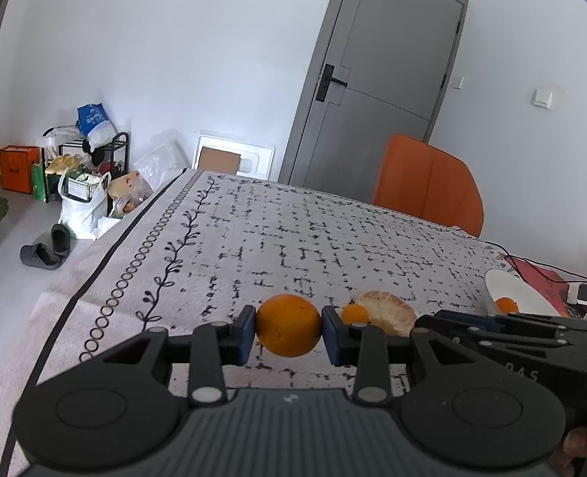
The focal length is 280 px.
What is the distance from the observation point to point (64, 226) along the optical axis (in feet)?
3.855

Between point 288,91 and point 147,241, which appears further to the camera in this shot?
point 288,91

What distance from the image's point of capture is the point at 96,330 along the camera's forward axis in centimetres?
15.6

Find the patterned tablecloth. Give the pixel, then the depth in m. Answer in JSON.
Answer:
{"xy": [293, 235], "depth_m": 0.351}

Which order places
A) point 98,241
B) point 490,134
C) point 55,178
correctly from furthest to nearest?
point 55,178 → point 490,134 → point 98,241

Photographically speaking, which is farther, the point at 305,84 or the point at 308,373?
the point at 305,84

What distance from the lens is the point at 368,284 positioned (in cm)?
29.4

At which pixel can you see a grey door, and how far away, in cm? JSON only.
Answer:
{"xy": [384, 87], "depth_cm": 147.6}

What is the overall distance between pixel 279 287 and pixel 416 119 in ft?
5.768

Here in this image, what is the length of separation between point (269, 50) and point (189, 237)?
58.84 inches

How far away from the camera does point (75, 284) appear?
7.15 inches

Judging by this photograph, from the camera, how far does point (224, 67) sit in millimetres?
1370

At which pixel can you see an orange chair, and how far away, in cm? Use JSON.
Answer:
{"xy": [430, 181], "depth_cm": 83.1}

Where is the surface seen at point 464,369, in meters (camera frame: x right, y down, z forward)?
(0.048, 0.036, 0.062)

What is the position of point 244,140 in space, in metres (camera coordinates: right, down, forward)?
(-0.293, -0.583, 1.601)

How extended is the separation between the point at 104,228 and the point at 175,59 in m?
1.040

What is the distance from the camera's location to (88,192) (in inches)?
46.56

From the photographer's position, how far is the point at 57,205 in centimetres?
141.2

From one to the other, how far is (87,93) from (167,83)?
600 mm

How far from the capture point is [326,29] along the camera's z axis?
1.282m
